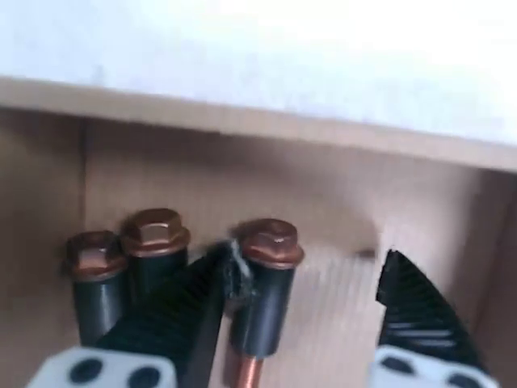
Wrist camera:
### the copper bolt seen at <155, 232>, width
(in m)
The copper bolt seen at <155, 232>: about 0.020 meters.

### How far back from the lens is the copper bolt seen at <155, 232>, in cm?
About 11.7 centimeters from the camera.

